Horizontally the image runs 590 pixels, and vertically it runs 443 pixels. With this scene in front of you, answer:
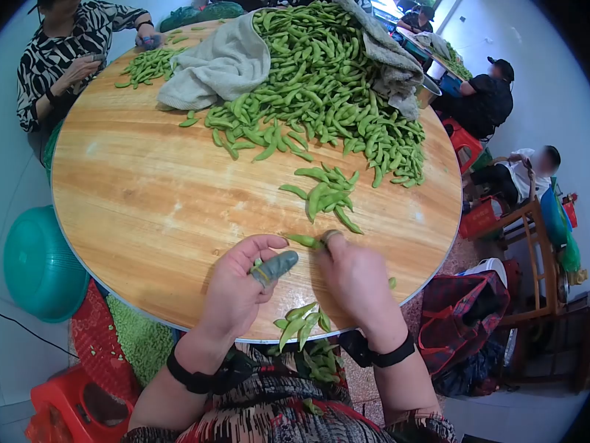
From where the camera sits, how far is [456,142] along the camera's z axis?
4.221 ft

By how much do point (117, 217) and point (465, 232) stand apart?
193.5 cm

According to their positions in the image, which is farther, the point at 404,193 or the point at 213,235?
the point at 404,193

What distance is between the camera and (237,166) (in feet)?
1.156

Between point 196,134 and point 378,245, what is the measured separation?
1.221 ft

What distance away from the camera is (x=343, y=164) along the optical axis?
0.407m

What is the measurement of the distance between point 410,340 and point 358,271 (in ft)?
0.412

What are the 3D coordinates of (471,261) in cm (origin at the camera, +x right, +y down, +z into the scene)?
(146.3, 28.9, 142.0)

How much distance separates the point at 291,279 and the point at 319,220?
4.01 inches

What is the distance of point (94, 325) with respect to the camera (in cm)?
45.0

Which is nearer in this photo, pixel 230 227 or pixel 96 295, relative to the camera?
pixel 230 227

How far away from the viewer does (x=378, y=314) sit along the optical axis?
240 mm

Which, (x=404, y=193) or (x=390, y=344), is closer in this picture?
(x=390, y=344)

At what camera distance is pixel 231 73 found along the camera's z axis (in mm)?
339

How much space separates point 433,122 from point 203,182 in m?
0.728

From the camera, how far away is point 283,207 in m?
0.346

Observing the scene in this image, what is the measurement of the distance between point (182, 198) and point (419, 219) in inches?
17.13

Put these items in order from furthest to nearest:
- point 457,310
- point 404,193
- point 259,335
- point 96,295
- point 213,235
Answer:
1. point 457,310
2. point 96,295
3. point 404,193
4. point 213,235
5. point 259,335

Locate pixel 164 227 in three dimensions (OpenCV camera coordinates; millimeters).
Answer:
(-188, 6, 288)

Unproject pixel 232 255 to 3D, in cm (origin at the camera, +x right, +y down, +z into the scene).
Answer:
(-6.9, 3.7, 24.2)

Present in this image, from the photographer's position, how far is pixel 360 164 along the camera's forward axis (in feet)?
1.372

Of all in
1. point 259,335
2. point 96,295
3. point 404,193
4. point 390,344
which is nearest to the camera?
point 390,344

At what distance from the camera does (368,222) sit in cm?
37.4
